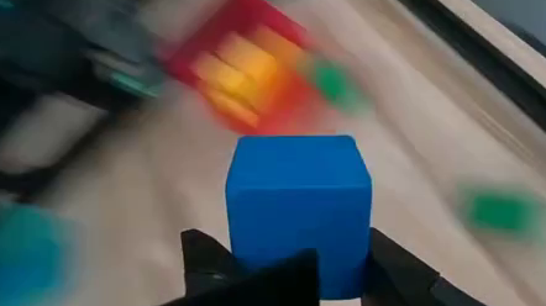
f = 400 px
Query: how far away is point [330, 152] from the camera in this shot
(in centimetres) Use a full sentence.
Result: From the look of it, point [330, 152] is 9.8 centimeters from the camera.
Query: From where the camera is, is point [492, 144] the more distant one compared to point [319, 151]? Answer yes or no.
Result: yes
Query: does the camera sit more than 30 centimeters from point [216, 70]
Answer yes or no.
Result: yes
